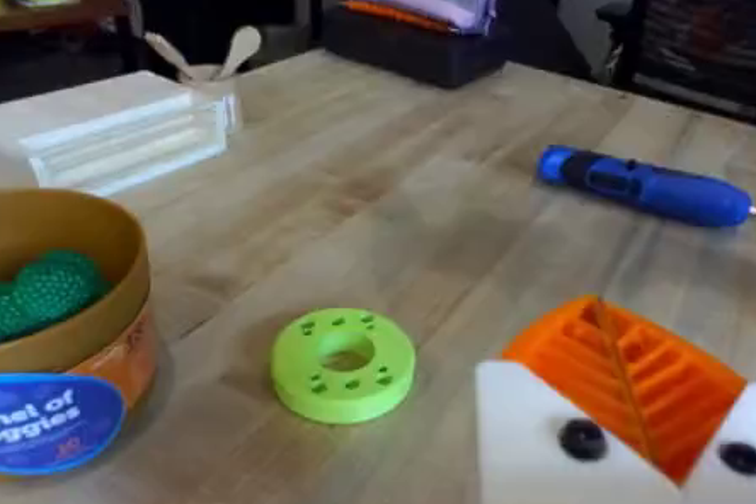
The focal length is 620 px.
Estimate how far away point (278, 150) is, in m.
0.650
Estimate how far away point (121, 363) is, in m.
0.303
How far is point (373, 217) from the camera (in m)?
0.559
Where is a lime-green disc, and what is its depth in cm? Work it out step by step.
Pixel: (343, 358)
Endpoints: (271, 366), (414, 366)
Apparent size = 414 - 271 = 143 px
True size ≈ 8.5 cm
Distance = focal length * true size / apparent size = 620 * 8.5 / 143 = 36.9 cm
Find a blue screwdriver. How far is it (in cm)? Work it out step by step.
Pixel: (695, 200)
Endpoints: (652, 212), (662, 167)
Apparent size = sqrt((662 - 652)^2 + (212 - 167)^2) = 46 px
True size ≈ 4.4 cm
Distance = focal length * true size / apparent size = 620 * 4.4 / 46 = 59.3 cm
